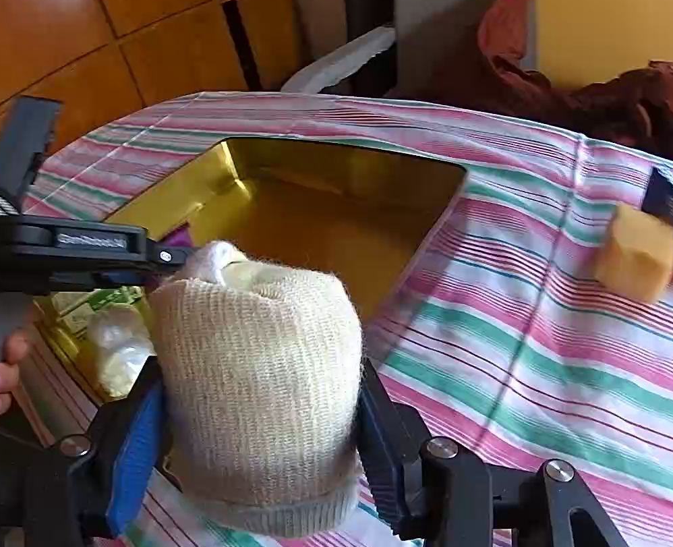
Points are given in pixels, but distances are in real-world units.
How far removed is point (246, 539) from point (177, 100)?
822 mm

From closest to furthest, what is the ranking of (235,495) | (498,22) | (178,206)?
(235,495), (178,206), (498,22)

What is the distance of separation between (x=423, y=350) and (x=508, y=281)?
82mm

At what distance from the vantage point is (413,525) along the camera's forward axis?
6.8 centimetres

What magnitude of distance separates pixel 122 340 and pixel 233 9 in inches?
47.06

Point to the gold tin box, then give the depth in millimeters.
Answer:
[328, 191], 391 millimeters

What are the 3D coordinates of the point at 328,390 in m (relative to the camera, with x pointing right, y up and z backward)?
(-0.001, -0.027, -0.092)

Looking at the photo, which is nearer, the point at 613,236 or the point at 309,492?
the point at 309,492

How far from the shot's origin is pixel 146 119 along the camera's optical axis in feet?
2.353

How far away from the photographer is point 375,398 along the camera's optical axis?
10.0 centimetres

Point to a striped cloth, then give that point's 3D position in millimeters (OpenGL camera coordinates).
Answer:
(564,393), at (135, -69, -207)

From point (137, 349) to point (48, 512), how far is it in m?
0.218

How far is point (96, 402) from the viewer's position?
0.806 feet

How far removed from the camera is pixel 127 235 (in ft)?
0.597

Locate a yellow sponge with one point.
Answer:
(638, 251)

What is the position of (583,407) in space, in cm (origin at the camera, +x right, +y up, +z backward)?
(14.4, -7.5, -19.7)

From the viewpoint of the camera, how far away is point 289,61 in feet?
4.352

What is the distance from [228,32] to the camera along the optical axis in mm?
1083

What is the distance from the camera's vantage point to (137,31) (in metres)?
0.837

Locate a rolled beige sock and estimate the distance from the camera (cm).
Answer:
(260,380), 8.8 cm

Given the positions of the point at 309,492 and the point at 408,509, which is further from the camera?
the point at 309,492
